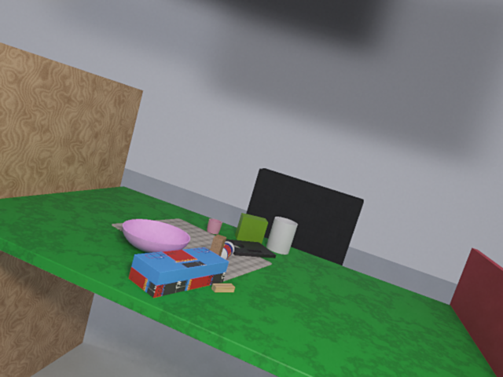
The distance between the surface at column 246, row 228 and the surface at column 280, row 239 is 13 centimeters.
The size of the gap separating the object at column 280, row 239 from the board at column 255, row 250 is 3 centimeters.
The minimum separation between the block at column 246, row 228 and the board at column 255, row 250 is 1 centimeter.
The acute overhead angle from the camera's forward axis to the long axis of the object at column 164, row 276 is 36 deg.
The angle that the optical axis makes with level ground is 8 deg.
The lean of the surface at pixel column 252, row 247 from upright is 88 deg.
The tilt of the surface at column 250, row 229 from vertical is 0 deg.
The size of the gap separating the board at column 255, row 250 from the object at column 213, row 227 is 7 centimeters.
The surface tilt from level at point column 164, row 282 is 90 deg.
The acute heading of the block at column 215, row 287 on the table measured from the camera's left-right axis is 33 deg.
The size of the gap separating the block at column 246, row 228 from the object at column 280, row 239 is 2 centimeters.
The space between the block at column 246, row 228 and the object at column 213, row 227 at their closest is 6 centimeters.
